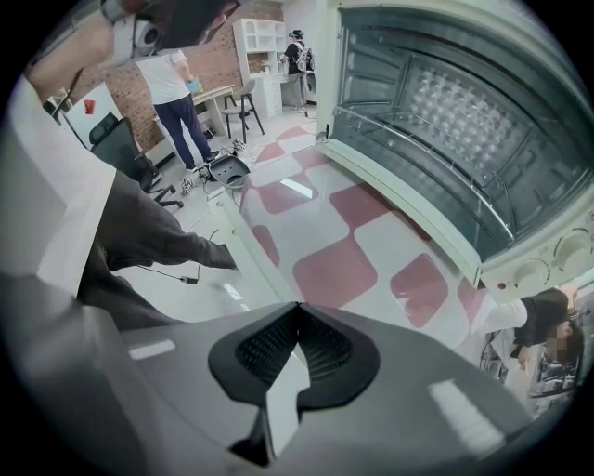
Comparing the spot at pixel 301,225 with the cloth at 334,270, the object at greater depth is the spot at pixel 301,225.
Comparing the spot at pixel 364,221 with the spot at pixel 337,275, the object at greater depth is the spot at pixel 364,221.
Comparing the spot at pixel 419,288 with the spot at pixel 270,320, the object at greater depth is the spot at pixel 419,288.
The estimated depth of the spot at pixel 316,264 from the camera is 6.3 in.
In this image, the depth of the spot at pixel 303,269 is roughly 6.3 in.
